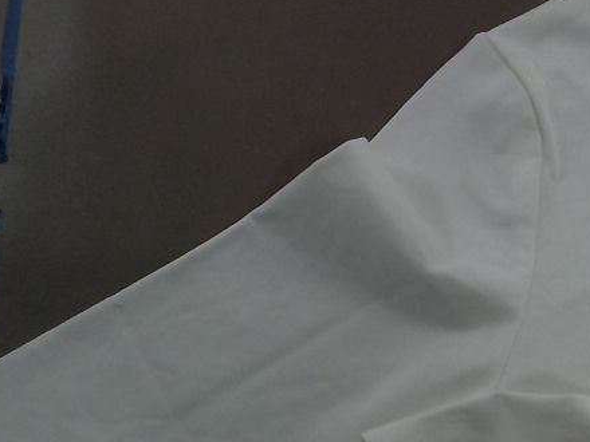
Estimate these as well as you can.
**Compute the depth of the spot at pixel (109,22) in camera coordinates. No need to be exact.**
Around 0.35 meters

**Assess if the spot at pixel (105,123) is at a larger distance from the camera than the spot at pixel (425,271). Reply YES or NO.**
YES

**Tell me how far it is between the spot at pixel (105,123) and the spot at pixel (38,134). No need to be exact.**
Around 0.04 meters

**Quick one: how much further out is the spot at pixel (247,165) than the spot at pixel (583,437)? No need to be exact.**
Around 0.07 meters

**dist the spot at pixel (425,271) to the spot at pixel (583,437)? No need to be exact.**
Around 0.09 meters

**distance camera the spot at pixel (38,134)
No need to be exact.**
Around 0.34 meters

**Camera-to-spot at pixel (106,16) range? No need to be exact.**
Around 0.35 meters

